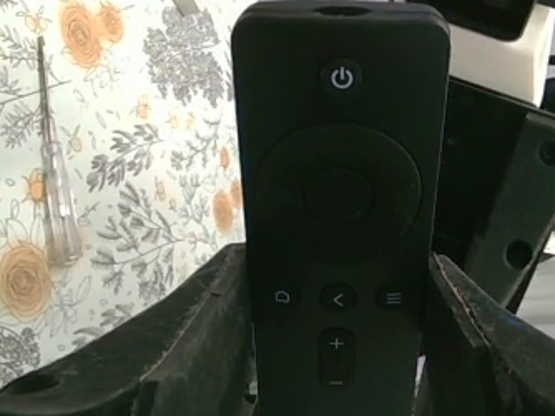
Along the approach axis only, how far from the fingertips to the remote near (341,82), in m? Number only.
0.008
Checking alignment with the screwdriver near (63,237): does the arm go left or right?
left
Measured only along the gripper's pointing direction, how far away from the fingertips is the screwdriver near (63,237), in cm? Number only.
13.4
